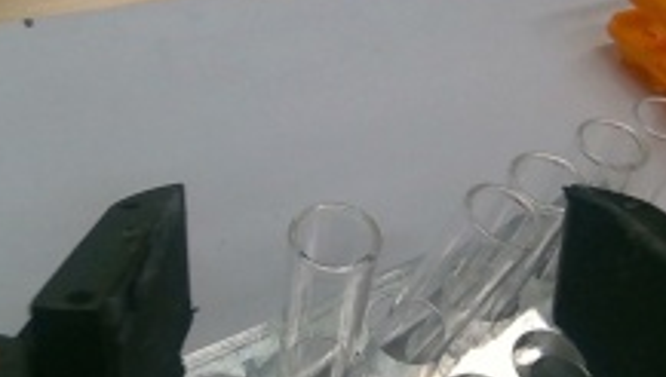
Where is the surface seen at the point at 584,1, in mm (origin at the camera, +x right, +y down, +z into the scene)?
(154, -114, 420)

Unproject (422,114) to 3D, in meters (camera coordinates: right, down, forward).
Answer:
(0.041, -0.034, 0.316)

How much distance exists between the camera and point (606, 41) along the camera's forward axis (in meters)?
0.393

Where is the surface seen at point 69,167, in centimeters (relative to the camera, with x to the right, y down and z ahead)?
(-10.1, -0.8, 25.2)

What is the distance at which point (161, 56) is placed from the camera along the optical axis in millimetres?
307

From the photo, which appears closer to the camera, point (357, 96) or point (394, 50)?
point (357, 96)

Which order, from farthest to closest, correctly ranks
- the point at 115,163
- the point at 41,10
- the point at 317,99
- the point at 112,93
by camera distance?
the point at 41,10
the point at 317,99
the point at 112,93
the point at 115,163

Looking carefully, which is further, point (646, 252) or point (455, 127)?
point (455, 127)

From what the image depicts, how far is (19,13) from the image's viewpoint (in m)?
0.339

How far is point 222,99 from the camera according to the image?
29.6 cm

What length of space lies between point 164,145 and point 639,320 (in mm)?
216

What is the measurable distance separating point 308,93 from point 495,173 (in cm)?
9.2

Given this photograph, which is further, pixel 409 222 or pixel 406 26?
pixel 406 26

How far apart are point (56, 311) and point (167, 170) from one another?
19.7 centimetres

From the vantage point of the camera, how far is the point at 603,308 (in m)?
0.093

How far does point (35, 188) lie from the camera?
242 millimetres

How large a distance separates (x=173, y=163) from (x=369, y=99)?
101mm

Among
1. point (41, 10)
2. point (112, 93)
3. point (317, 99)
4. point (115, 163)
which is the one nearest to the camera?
point (115, 163)

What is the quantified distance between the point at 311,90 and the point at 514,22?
14.4 centimetres

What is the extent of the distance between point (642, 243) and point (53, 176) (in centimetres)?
21.7

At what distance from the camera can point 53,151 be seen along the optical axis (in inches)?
10.08

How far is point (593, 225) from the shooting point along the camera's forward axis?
0.098 metres

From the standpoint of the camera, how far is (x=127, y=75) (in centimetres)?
29.5
